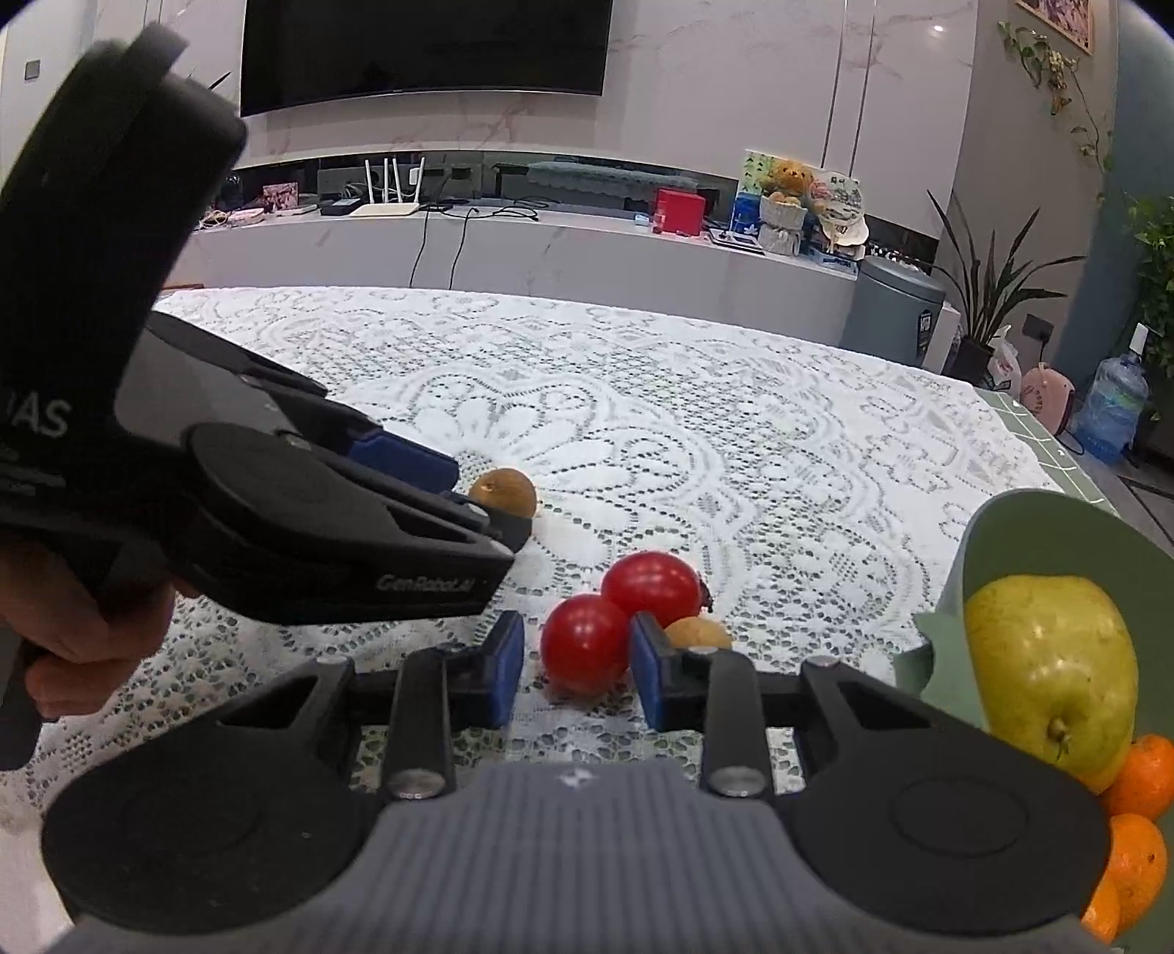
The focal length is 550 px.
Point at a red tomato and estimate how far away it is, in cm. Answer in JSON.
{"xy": [585, 634], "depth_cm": 16.0}
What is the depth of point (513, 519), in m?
0.188
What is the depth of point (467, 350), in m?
0.375
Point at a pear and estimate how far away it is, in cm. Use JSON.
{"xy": [1021, 621], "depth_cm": 9.1}
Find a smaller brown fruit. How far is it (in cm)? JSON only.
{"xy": [507, 488], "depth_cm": 21.7}
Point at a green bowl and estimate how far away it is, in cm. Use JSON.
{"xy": [1025, 531], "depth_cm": 14.6}
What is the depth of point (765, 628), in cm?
19.8
